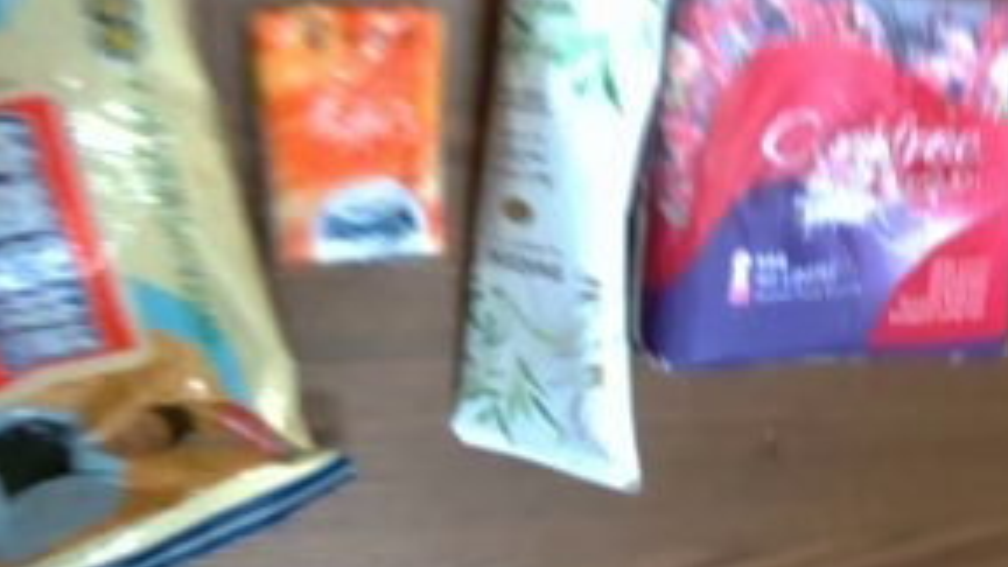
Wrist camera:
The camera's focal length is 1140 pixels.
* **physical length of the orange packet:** 0.074 m
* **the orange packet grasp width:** 0.048 m
